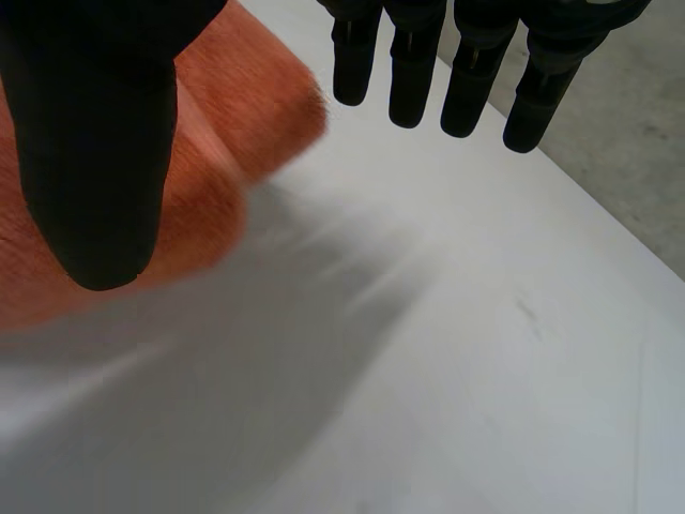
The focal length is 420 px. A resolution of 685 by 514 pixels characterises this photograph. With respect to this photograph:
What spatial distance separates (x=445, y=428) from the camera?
21.2 cm

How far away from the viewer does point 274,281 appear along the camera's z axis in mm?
215

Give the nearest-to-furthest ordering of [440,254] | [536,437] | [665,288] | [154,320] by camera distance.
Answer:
[154,320]
[536,437]
[440,254]
[665,288]

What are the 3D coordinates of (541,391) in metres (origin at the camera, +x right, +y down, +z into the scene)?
(0.129, 0.088, 0.268)

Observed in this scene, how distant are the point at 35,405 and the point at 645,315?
1.666 feet

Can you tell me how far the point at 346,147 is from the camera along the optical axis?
1.085 feet

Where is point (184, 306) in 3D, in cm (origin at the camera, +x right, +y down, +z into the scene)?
(-6.7, 2.3, 18.3)

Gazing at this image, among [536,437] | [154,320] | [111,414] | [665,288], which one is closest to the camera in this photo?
[111,414]

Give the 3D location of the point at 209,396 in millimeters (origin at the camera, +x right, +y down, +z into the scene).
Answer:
(-51, 56, 165)

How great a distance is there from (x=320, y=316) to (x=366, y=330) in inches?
1.08

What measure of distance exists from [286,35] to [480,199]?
0.793 feet

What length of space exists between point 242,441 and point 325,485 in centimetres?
3.8

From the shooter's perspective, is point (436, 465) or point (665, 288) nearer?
point (436, 465)

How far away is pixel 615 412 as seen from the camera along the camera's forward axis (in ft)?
0.968

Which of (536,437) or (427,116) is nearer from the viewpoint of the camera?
(536,437)

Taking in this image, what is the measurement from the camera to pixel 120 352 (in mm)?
159

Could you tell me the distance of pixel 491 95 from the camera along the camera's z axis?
0.632m

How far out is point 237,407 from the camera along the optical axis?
0.168 m

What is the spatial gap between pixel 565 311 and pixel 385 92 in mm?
272

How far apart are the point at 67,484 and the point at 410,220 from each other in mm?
249

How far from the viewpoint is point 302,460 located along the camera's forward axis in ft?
0.547

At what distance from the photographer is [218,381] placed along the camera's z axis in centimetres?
17.0
